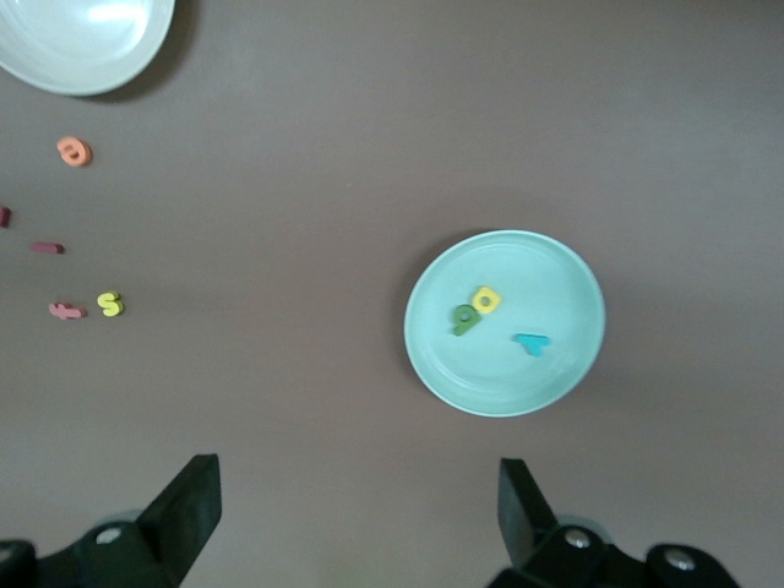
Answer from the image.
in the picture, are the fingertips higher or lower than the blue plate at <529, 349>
lower
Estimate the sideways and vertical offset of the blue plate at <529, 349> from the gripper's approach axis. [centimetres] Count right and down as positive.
(+15.7, +3.7)
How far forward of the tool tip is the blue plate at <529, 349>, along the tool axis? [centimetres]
33.5
